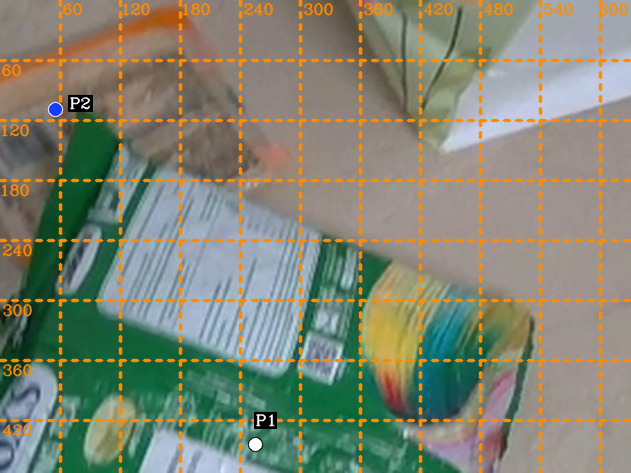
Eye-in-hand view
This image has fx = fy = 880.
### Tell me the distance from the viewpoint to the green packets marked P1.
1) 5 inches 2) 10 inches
2)

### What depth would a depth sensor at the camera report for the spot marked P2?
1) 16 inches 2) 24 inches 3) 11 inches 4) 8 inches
3)

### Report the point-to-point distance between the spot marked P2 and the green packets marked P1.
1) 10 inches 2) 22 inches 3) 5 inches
3)

